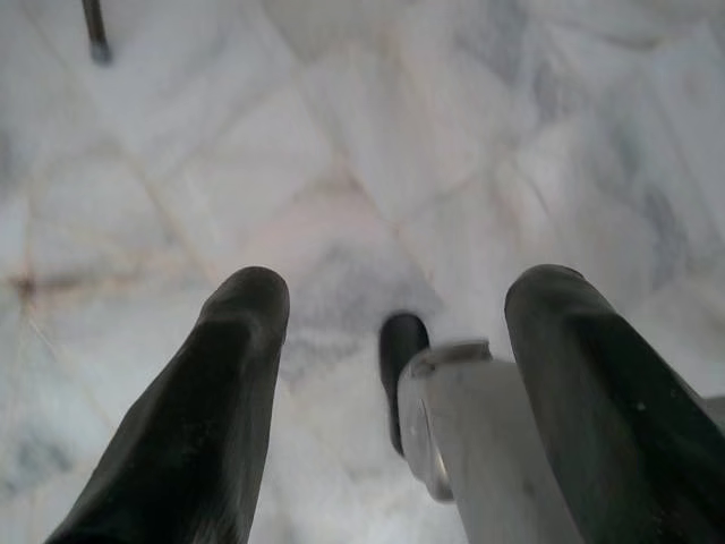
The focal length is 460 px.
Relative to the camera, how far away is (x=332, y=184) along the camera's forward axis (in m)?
0.625

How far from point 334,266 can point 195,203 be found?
0.210 meters

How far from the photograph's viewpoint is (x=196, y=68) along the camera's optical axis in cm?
63.4

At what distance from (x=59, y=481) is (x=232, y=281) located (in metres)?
0.680

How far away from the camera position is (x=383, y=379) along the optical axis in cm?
59.4

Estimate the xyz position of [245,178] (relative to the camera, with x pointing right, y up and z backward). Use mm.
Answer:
(-163, 133, -625)

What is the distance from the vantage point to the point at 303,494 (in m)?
0.589

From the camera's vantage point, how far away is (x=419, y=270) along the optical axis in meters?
0.616

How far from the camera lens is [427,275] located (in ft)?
2.020

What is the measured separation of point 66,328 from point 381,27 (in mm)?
599

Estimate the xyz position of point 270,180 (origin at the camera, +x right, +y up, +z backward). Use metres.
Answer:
(-0.128, 0.129, -0.625)

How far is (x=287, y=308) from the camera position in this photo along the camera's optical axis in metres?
0.103

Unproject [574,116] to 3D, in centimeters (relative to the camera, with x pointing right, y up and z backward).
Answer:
(29.7, 22.4, -63.9)

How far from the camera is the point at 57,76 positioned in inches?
24.86

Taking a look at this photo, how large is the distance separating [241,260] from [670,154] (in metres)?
0.614

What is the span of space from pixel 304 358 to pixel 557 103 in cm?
50.0

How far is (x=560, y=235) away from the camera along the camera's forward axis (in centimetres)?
62.5

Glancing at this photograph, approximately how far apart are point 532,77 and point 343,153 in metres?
0.290
